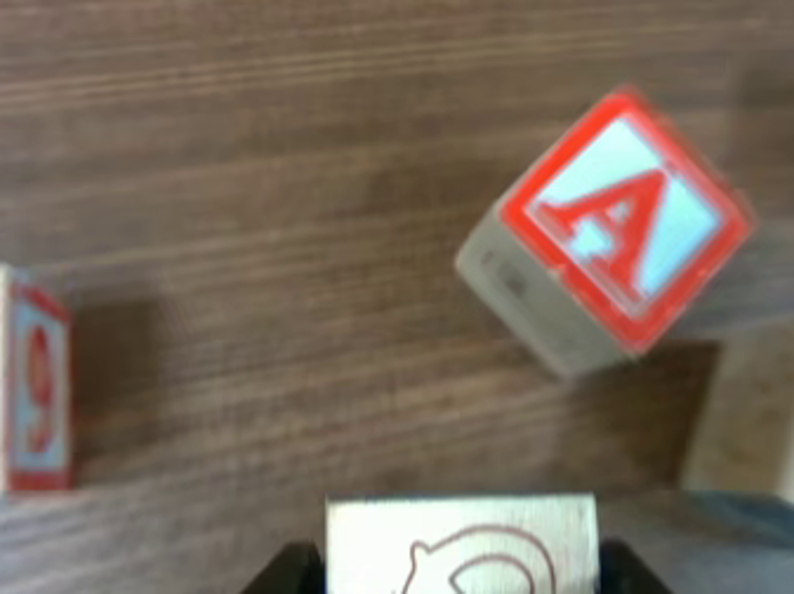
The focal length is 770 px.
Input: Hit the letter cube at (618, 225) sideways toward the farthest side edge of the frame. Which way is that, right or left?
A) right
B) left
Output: B
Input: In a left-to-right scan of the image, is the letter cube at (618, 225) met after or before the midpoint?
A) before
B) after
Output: B
